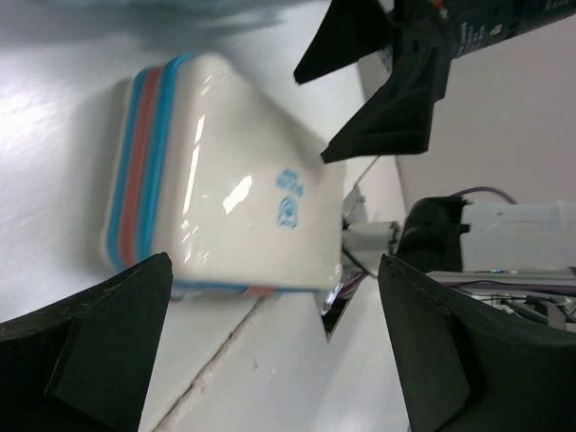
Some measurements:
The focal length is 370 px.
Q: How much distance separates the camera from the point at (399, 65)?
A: about 9 in
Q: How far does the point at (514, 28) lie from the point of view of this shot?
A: about 10 in
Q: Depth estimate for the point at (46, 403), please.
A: about 3 in
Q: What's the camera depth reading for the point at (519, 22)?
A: about 10 in
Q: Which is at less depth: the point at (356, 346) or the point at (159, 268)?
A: the point at (159, 268)
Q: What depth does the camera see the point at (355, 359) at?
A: about 21 in
